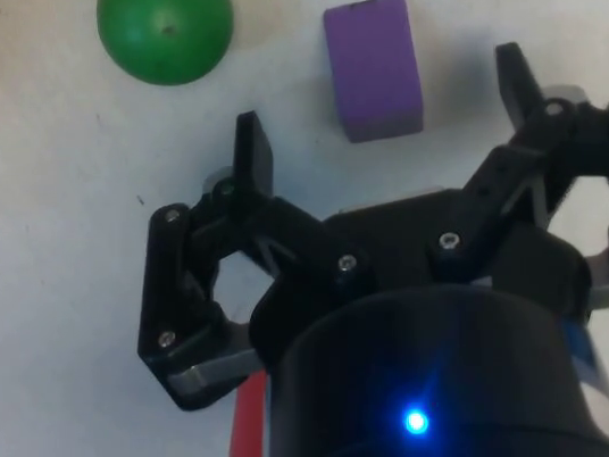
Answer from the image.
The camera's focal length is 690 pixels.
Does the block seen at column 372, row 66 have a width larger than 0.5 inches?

Yes

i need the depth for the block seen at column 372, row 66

Around 0.237 meters

